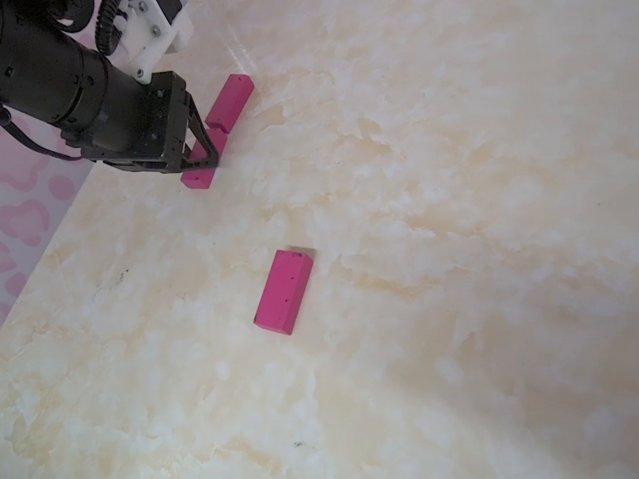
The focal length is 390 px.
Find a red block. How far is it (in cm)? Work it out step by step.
Location: (279, 304)
Opposite edges: (271, 330), (296, 252)
Size in pixels = sqrt((296 - 271)**2 + (330 - 252)**2) = 82 px
Actual size ~ 6.1 cm
Depth = focal length * actual size / size in pixels = 390 * 6.1 / 82 = 29.0 cm
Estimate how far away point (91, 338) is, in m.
0.403
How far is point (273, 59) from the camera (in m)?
0.433
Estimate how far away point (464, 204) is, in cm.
27.7
